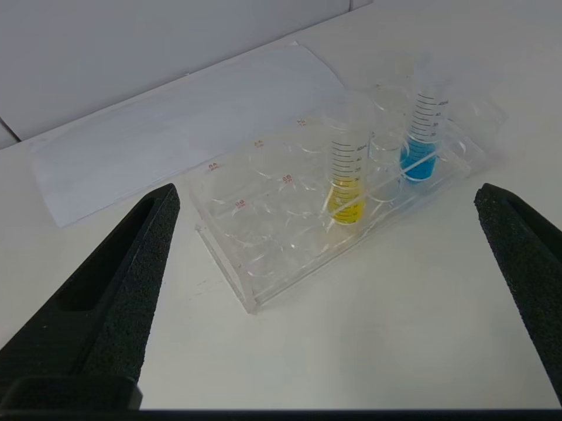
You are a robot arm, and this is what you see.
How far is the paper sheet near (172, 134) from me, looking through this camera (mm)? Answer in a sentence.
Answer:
Relative to the camera, the paper sheet near (172, 134) sits at a depth of 367 mm.
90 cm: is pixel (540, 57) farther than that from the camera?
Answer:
nope
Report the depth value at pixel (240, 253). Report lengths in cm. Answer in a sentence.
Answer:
From the viewpoint of this photo, pixel (240, 253) is 29.6 cm away.
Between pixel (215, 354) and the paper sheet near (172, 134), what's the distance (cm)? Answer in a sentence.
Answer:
Pixel (215, 354) and the paper sheet near (172, 134) sit about 20.8 cm from each other.
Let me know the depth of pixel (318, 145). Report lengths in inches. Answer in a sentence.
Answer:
Pixel (318, 145) has a depth from the camera of 12.5 in.
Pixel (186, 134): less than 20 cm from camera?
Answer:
nope
